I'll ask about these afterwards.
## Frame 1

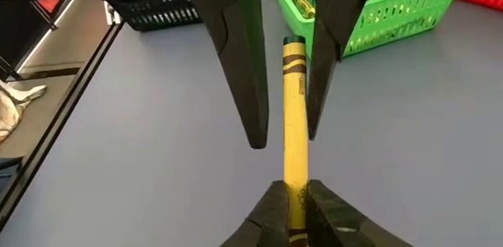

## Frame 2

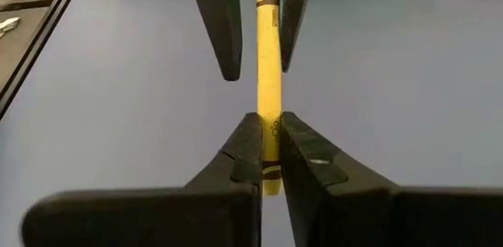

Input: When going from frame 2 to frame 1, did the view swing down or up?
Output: up
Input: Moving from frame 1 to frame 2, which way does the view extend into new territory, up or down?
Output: down
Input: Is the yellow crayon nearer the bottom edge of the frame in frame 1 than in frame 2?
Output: yes
